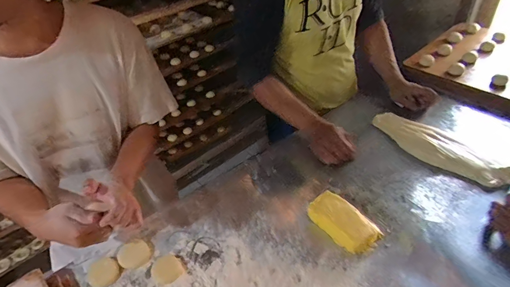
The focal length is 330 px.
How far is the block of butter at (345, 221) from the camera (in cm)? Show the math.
Opposite edges: (314, 198), (370, 247)
Physical size: about 15.7 cm
Size in the image = sqrt((370 - 314)^2 + (247 - 198)^2) = 74 px
Depth = focal length * physical size / size in the image = 330 * 15.7 / 74 = 70.0 cm
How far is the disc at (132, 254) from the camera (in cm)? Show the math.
Opposite edges: (116, 254), (152, 254)
Physical size: about 7.5 cm
Size in the image = 152 - 116 = 36 px
Depth = focal length * physical size / size in the image = 330 * 7.5 / 36 = 68.8 cm
